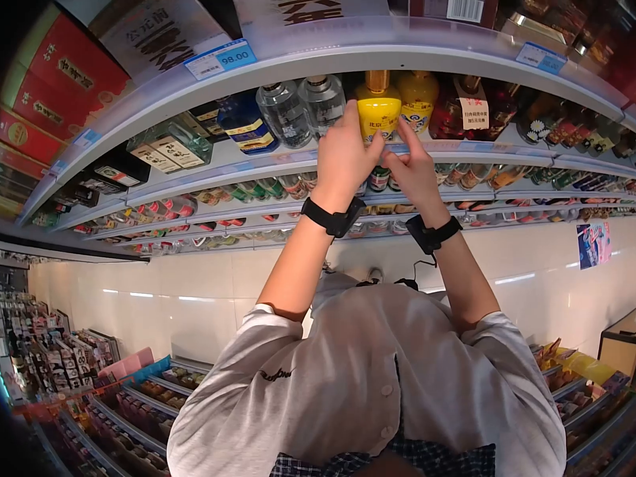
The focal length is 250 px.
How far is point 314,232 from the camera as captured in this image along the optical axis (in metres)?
0.34

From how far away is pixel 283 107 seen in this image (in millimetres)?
368

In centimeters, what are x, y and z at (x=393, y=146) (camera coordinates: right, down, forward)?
(14.0, -17.4, 42.4)

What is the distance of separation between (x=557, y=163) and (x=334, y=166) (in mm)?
605

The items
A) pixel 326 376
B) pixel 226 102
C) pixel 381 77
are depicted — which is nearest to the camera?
pixel 326 376

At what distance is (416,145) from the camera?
0.34 m

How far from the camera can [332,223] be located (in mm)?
342

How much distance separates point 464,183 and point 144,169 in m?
1.00

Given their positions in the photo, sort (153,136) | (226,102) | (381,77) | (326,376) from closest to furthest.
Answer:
1. (326,376)
2. (381,77)
3. (226,102)
4. (153,136)

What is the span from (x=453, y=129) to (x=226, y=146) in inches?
19.55

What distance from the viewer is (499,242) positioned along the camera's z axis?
1314 mm

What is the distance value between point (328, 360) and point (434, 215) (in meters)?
0.25

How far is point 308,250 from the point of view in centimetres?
34.8

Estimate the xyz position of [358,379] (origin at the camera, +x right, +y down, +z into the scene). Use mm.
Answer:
(35, 131, 198)

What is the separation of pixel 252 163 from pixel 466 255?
0.43m

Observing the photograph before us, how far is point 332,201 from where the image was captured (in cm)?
33.1

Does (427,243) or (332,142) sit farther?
(427,243)

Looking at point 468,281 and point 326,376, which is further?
point 468,281

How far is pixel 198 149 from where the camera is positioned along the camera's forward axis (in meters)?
0.51

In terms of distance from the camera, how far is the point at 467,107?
29.2 centimetres

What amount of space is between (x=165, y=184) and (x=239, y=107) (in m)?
0.31

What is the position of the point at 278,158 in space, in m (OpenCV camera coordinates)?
(-0.080, -0.157, 0.464)

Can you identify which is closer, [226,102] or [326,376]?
[326,376]
